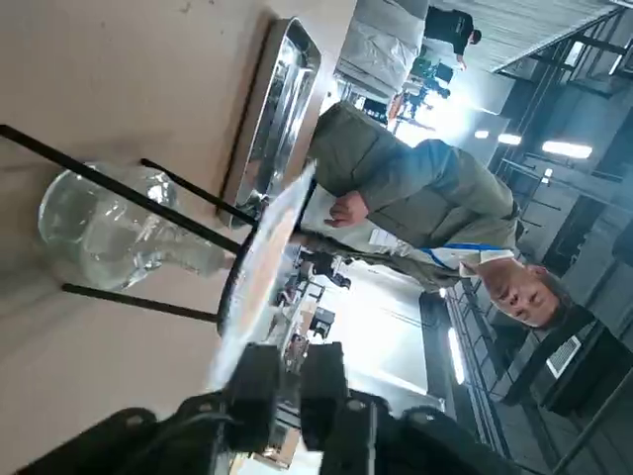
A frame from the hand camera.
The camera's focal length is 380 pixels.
[request] how far between the surface at 317,311 and the surface at 596,160
Use m.
[reply] 4.18 metres
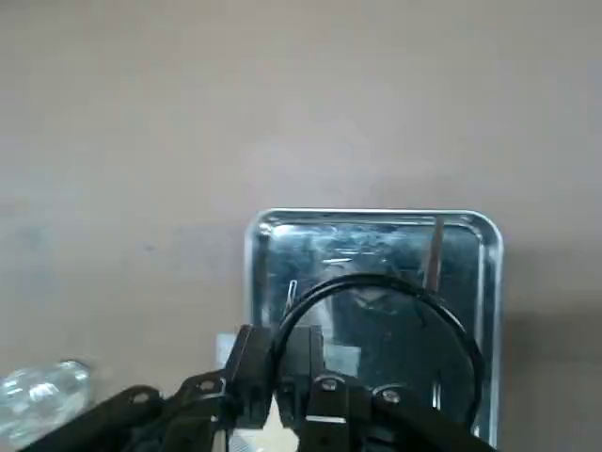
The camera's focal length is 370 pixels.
[request] how far between the surface at 123,25 and the surface at 455,379
Use m.
[reply] 0.46 metres
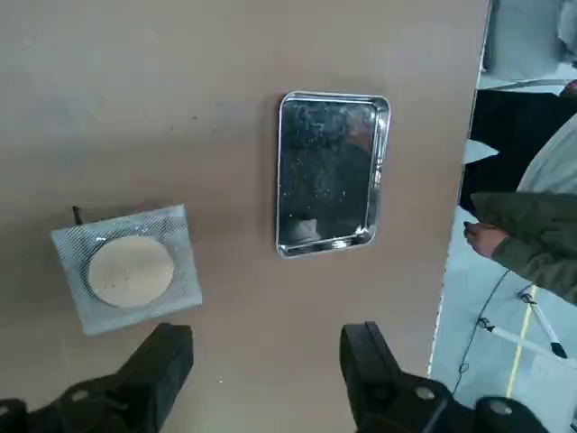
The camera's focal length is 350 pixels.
[request] how far between the surface at 198,153 and the surface at 398,411
Use m.
[reply] 0.45 metres
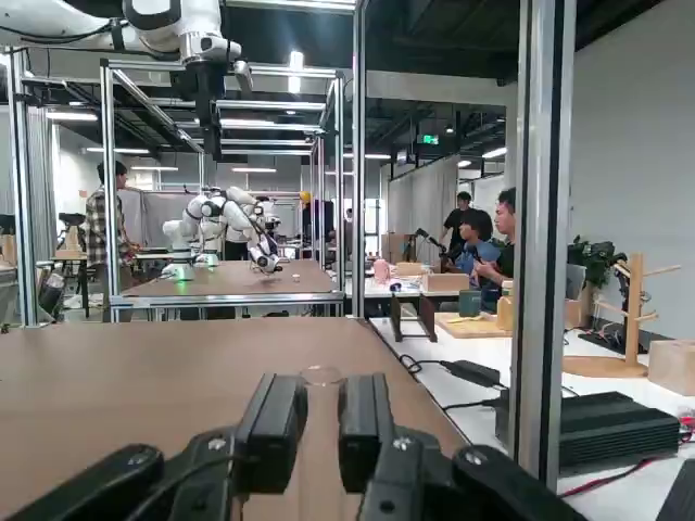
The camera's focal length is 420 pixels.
[request] how far between the surface at 211,37 and the surface at 122,345
Use m.
[reply] 0.91 metres
